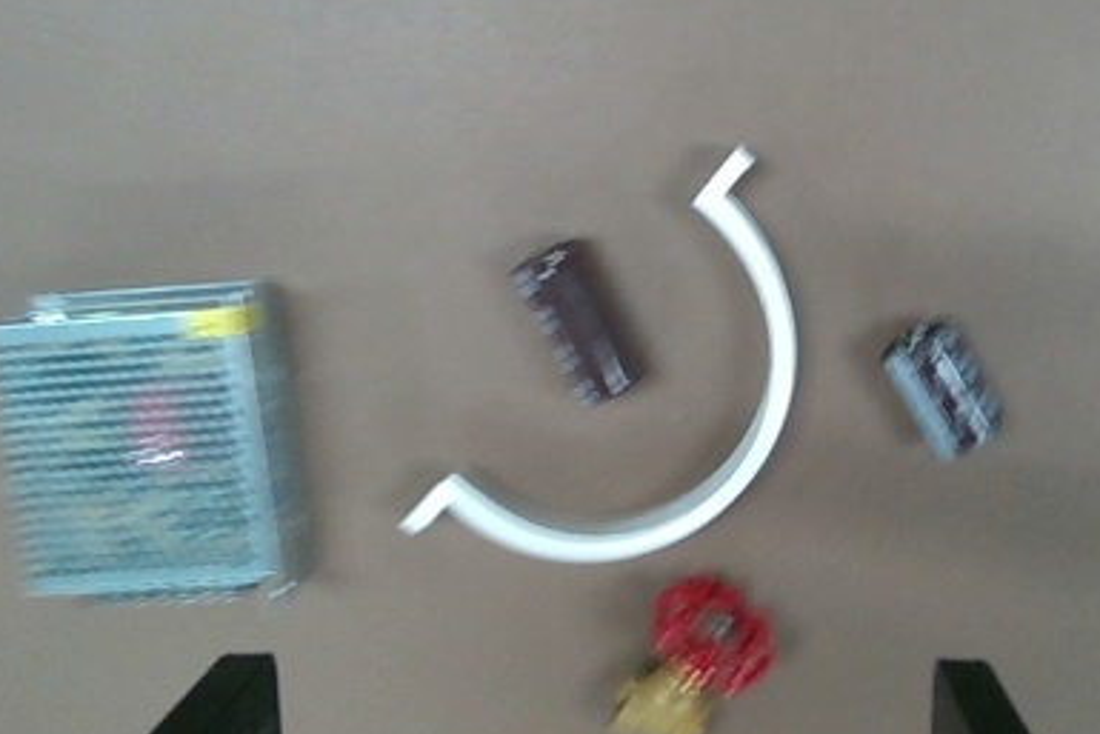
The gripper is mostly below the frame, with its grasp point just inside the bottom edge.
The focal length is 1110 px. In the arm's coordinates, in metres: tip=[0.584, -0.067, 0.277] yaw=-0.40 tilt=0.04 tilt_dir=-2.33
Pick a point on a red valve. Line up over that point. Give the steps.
Red valve: at (695, 658)
Spot straight below the gripper: (660, 364)
Gap right in the image: about 0.013 m
Gap up in the image: about -0.110 m
Image right, in the arm's axes = (cos(yaw), sin(yaw)) = (cos(-0.40), sin(-0.40)) = (0.921, -0.389)
Image up, in the arm's axes = (-sin(yaw), cos(yaw)) = (0.389, 0.921)
Move = gap right * image right + gap up * image up = 0.013 * (0.921, -0.389) + (-0.110) * (0.389, 0.921) = (-0.031, -0.106) m
Target = tip + move = (0.584, -0.067) + (-0.031, -0.106) = (0.553, -0.173) m
Length of the move = sqrt((-0.031)^2 + (-0.106)^2) = 0.110 m
Already lined up (within 0.02 m)? 0.110 >= 0.02, so no
